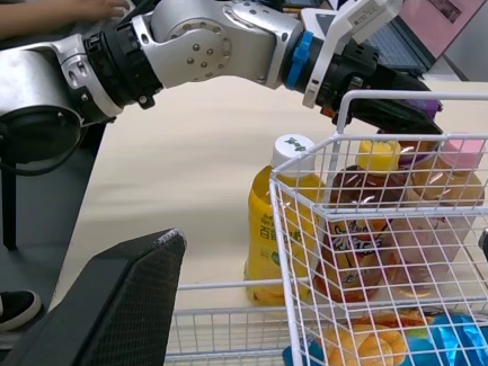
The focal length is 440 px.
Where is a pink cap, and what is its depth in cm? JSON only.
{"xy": [462, 154], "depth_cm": 31.9}
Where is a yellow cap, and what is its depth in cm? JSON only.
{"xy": [376, 157], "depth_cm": 30.7}
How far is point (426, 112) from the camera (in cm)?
35.3
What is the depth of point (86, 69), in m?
0.329
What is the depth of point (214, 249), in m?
0.415
